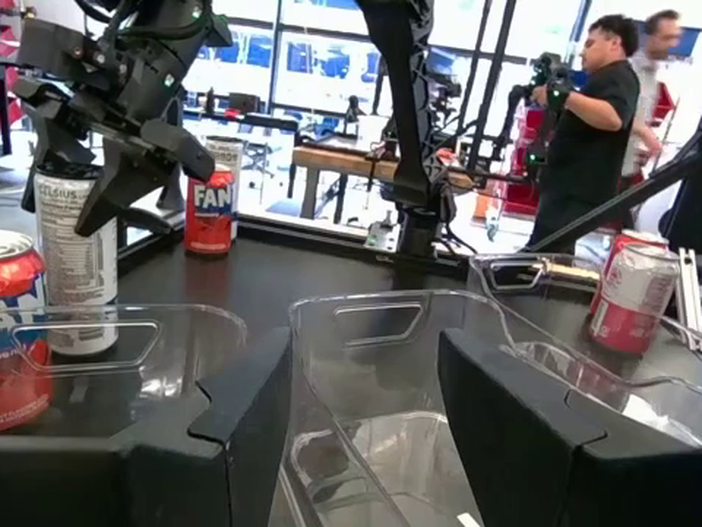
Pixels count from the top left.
Quick sanity check: the spot at <256, 303> more than 100 centimetres out from the camera?
[A] No
[B] Yes
[A]

Which sits in front relative to the camera, the spot at <132, 293> or the spot at <227, 327>?
[A] the spot at <227, 327>
[B] the spot at <132, 293>
[A]

How much greater is the camera distance to the spot at <424, 368> than to the spot at <265, 359>?
[A] 9.1 centimetres
[B] 5.0 centimetres
[C] 30.6 centimetres
[D] 16.7 centimetres
[C]

Checking: how far is the spot at <574, 281> from my camera right now?
[A] 81.5 centimetres
[B] 30.0 centimetres
[C] 49.5 centimetres
[D] 134.4 centimetres
[A]

Between the spot at <574, 281> and the spot at <424, 368>, what's the distance?
[A] 79.5 centimetres
[B] 53.1 centimetres
[B]

